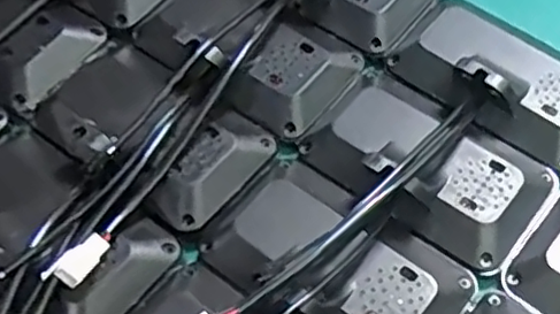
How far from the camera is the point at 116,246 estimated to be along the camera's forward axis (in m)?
0.44

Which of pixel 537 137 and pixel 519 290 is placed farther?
pixel 537 137

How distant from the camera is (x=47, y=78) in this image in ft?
1.77

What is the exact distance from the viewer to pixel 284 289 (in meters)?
0.37

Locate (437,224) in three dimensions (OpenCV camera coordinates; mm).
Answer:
(99, 42, 434)

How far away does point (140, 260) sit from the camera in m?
0.44

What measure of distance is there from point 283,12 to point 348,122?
0.11 m

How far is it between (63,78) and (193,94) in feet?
0.35

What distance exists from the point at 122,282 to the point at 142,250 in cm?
2.3

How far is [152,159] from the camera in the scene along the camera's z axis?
46.9 cm

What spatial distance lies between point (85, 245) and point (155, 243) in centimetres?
4.3

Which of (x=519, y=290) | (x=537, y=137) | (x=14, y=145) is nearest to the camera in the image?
(x=519, y=290)

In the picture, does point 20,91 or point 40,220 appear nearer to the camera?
point 40,220

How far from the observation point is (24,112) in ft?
1.77

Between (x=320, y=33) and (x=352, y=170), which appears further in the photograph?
(x=320, y=33)

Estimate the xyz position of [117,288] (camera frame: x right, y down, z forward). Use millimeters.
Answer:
(-95, 79, 436)

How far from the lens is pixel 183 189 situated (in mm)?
465

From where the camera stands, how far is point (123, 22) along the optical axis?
56.8 cm

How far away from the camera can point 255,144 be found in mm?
481

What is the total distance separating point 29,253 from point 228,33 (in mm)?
190

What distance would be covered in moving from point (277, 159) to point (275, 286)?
132 mm

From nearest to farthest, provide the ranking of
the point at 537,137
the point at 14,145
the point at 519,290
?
the point at 519,290
the point at 537,137
the point at 14,145

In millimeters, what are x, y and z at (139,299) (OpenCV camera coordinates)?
(-83, 86, 436)
